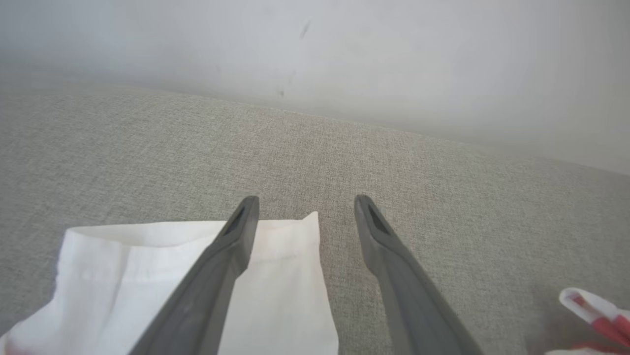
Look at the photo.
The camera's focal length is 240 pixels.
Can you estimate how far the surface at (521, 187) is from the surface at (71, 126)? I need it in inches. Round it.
They're about 14 inches apart.
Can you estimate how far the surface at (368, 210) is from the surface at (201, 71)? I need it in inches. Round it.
They're about 13 inches apart.
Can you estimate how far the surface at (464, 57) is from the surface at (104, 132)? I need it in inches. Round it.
They're about 13 inches apart.
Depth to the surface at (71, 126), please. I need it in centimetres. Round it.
About 17 centimetres from the camera.
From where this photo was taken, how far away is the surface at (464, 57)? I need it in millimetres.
I'd say 234 millimetres.
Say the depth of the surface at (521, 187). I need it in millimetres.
Around 182 millimetres.
